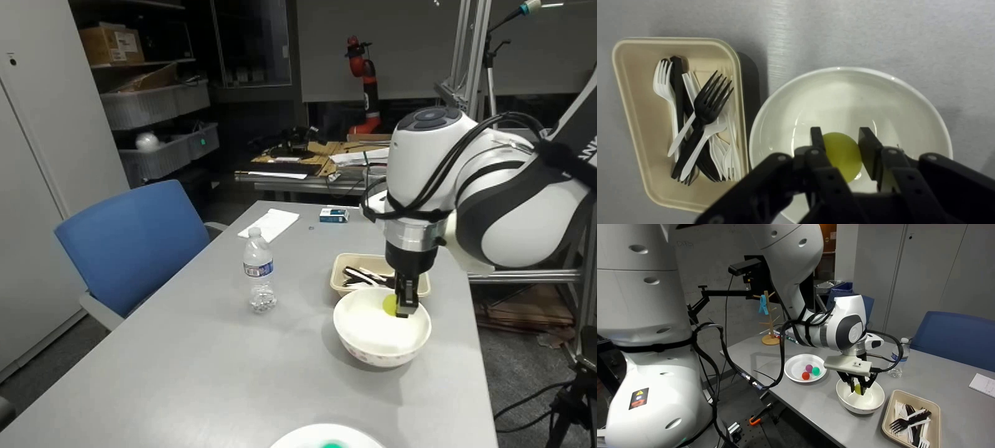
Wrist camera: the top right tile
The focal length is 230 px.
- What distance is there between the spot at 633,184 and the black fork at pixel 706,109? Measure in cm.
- ~24.0 centimetres
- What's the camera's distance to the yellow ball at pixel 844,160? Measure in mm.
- Close to 160 millimetres.
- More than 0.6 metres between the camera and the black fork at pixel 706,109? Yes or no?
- No
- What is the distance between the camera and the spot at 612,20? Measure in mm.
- Around 289 millimetres.
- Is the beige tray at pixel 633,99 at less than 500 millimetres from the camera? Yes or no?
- Yes
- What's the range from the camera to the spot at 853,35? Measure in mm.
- Depth: 238 millimetres.
